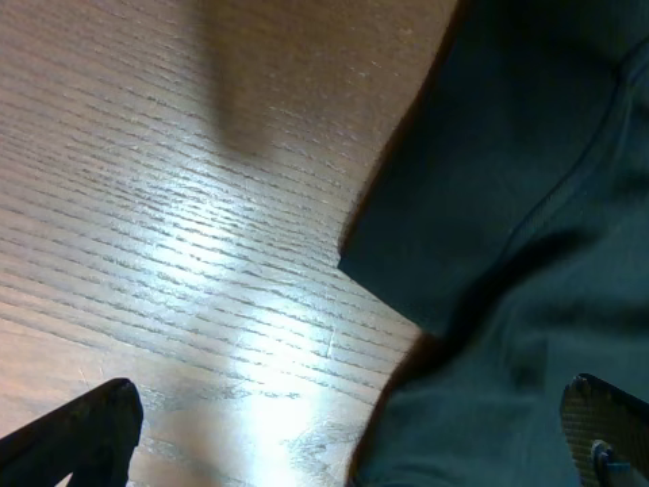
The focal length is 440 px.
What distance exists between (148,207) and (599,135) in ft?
0.580

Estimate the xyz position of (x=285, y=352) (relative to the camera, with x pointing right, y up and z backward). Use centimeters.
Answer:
(-1.7, -4.9, -19.8)

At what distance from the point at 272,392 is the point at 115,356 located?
7.0 centimetres

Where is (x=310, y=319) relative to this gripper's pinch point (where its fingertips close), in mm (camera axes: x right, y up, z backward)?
(-11, 1, -98)

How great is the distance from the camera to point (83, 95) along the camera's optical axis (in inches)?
5.94

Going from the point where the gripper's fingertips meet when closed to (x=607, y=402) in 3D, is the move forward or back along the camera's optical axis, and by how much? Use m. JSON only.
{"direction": "back", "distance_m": 0.018}

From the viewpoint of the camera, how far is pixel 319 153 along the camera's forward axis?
0.164 meters

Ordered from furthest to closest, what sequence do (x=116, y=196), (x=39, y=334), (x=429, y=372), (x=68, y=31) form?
(x=429, y=372)
(x=39, y=334)
(x=116, y=196)
(x=68, y=31)

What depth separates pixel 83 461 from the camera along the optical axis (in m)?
0.079

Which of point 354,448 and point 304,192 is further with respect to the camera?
point 354,448

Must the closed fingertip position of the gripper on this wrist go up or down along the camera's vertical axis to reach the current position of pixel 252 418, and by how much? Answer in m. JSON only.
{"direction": "down", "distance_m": 0.050}

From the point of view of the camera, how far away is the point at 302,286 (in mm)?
186

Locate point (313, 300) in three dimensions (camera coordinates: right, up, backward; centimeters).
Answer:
(-0.5, -2.5, -18.9)

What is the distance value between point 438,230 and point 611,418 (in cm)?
11.0

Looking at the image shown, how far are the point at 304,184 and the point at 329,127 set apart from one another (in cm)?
2.3

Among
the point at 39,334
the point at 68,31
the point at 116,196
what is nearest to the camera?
the point at 68,31

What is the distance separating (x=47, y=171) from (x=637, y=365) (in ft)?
0.921

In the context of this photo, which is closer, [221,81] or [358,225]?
[221,81]

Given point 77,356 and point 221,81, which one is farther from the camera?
point 77,356

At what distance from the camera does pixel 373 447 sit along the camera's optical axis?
22.5 centimetres

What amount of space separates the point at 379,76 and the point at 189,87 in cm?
6.5

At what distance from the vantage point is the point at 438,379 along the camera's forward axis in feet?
0.685

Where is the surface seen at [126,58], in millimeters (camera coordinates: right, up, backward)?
(-65, 60, -147)

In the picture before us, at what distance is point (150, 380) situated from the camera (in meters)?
0.199

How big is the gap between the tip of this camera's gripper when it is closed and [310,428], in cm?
13.6

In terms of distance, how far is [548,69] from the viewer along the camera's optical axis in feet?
0.511

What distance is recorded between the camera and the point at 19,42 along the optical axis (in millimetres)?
143
